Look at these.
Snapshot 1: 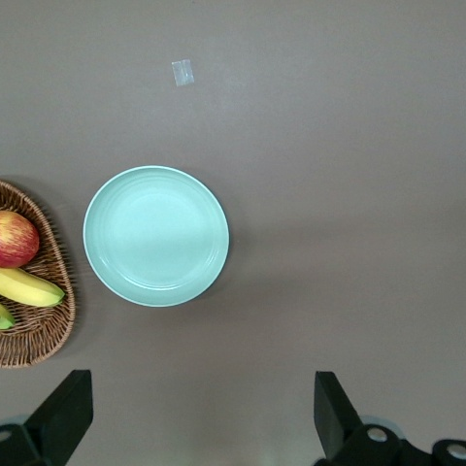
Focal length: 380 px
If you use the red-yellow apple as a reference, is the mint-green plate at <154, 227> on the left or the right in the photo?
right
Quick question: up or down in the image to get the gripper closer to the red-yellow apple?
up
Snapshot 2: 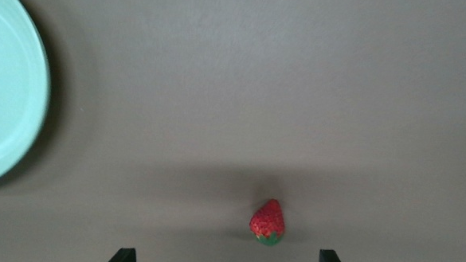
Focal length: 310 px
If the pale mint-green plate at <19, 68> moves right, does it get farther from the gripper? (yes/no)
No
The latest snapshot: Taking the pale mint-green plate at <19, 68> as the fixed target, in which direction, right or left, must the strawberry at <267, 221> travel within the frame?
left
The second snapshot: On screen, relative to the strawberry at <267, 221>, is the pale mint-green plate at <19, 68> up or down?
up
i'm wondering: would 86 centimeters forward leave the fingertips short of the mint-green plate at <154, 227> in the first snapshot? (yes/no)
No
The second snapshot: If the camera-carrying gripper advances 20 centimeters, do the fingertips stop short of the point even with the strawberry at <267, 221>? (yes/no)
No
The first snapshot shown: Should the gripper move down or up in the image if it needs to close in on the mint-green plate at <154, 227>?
up
